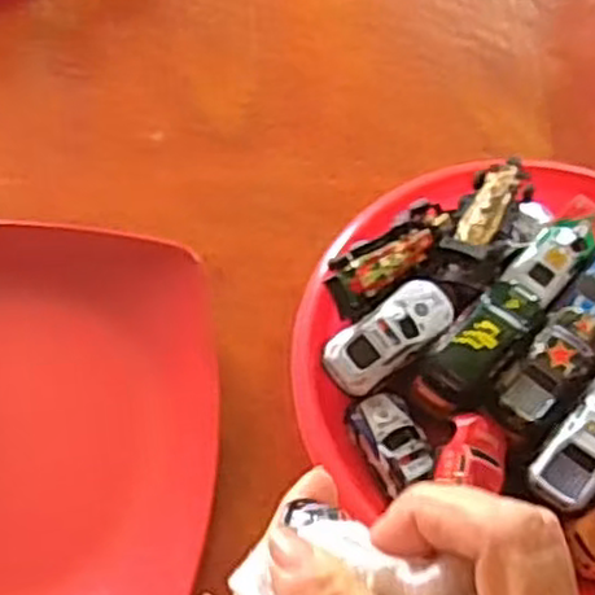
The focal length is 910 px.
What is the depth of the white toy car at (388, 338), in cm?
41.1
